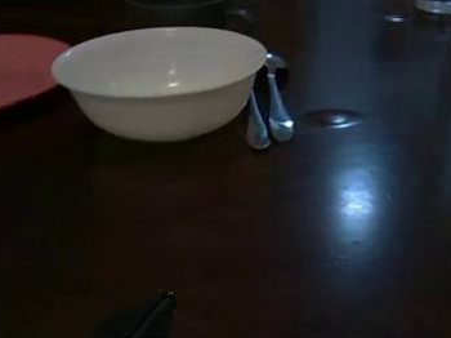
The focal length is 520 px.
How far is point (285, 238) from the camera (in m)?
0.28
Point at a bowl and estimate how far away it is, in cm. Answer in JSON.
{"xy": [160, 76], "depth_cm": 43.7}
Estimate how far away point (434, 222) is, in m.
0.29
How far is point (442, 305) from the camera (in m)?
0.23
